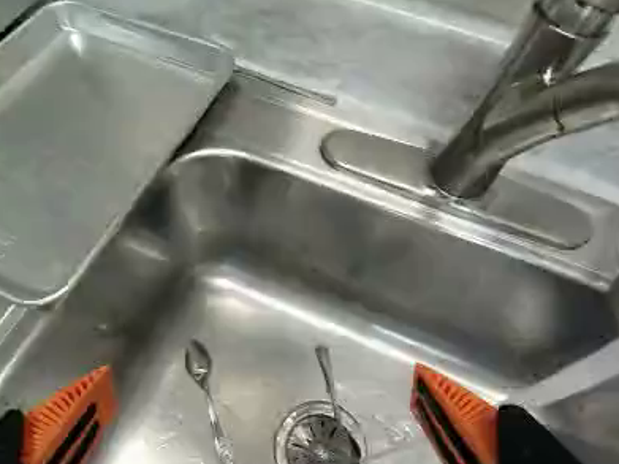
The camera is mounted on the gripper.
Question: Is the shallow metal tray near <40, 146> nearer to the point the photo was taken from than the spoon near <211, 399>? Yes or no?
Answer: Yes.

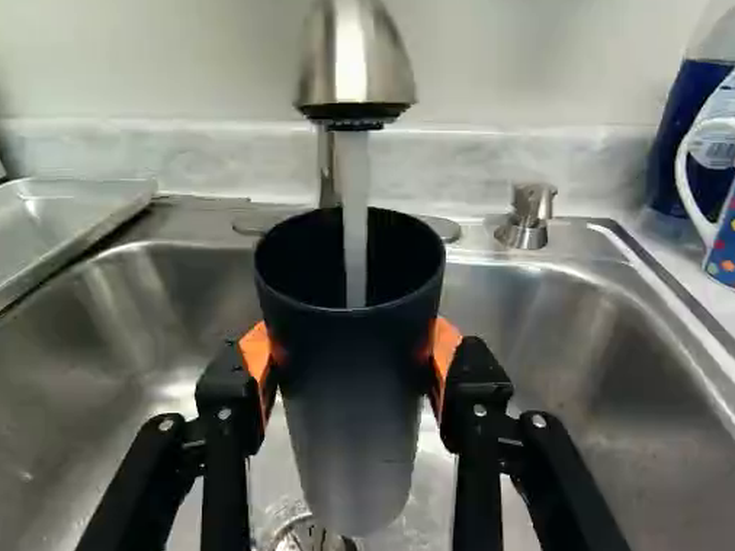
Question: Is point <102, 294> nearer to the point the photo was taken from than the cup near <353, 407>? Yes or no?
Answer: No.

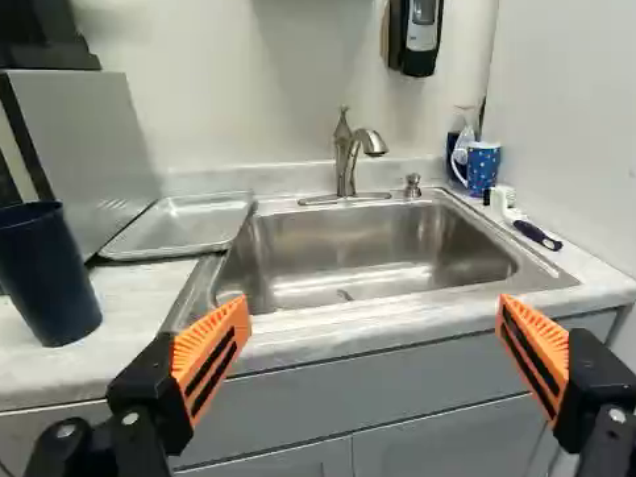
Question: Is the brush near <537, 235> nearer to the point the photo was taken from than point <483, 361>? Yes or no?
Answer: No.

